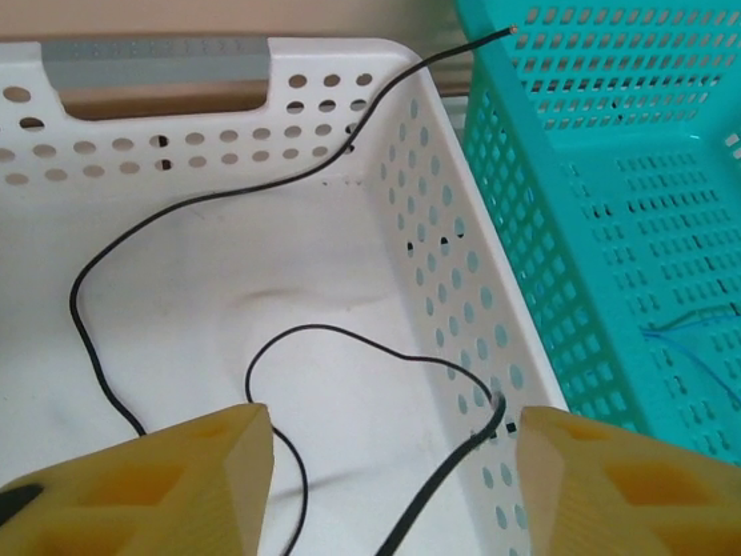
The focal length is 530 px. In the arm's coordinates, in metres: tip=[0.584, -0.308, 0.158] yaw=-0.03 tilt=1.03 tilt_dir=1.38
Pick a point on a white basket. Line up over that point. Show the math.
White basket: at (161, 56)
Spot straight below the gripper: (302, 500)
Error right in the image ≈ -0.074 m
Error up in the image ≈ 0.141 m
Image right, in the arm's axes = (cos(yaw), sin(yaw)) = (cos(-0.03), sin(-0.03)) = (1.000, -0.030)
Image up, in the arm's axes = (-sin(yaw), cos(yaw)) = (0.030, 1.000)
Move = error right × image right + error up × image up = -0.074 × (1.000, -0.030) + 0.141 × (0.030, 1.000) = (-0.070, 0.143) m
New position = tip + move = (0.584, -0.308) + (-0.070, 0.143) = (0.514, -0.165) m
Length of the move = √((-0.070)² + 0.143²) = 0.159 m
Lined up already (within 0.02 m)? 0.159 ≥ 0.02, so no
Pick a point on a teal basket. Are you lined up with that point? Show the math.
Teal basket: at (603, 184)
Spot straight below the gripper: (302, 500)
Error right in the image ≈ 0.172 m
Error up in the image ≈ 0.182 m
Image right, in the arm's axes = (cos(yaw), sin(yaw)) = (cos(-0.03), sin(-0.03)) = (1.000, -0.030)
Image up, in the arm's axes = (-sin(yaw), cos(yaw)) = (0.030, 1.000)
Move = error right × image right + error up × image up = 0.172 × (1.000, -0.030) + 0.182 × (0.030, 1.000) = (0.177, 0.177) m
New position = tip + move = (0.584, -0.308) + (0.177, 0.177) = (0.761, -0.131) m
Length of the move = √(0.177² + 0.177²) = 0.250 m
Lined up (within 0.02 m)? 0.250 ≥ 0.02, so no
